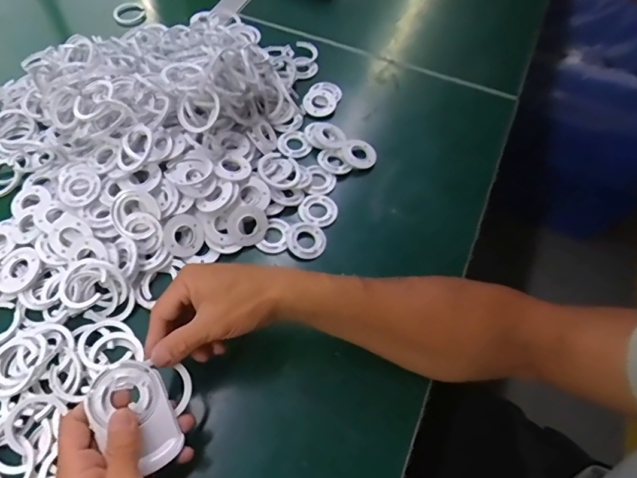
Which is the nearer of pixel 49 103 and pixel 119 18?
pixel 49 103

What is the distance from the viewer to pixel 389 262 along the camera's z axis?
1.633ft

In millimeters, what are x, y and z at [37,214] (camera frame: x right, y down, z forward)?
(-298, -26, 439)

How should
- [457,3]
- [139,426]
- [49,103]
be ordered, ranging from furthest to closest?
1. [457,3]
2. [49,103]
3. [139,426]

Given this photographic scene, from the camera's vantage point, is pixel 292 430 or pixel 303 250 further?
pixel 303 250

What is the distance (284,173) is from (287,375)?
0.227 m

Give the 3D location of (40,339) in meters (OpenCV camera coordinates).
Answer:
(-0.262, 0.095, 0.391)

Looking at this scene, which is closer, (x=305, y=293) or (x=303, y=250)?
(x=305, y=293)

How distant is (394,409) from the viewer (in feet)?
1.306

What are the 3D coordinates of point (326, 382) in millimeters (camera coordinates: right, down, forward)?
(7, 135, 412)

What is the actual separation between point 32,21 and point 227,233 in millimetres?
1669

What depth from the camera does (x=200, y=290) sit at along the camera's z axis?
0.348m

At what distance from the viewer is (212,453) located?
40.1 centimetres

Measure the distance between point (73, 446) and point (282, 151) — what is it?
15.18 inches

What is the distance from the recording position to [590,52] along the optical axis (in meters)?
1.441

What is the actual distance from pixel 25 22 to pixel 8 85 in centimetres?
132.1

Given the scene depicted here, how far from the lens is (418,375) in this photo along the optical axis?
1.337 feet

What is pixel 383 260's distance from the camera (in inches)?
19.49

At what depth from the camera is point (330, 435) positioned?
39.1 centimetres

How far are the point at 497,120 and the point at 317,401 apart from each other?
50.6cm

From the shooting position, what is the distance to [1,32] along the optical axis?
1516 millimetres

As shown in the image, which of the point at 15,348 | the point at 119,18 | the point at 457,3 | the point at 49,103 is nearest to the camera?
the point at 15,348

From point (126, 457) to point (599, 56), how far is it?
166.1 centimetres
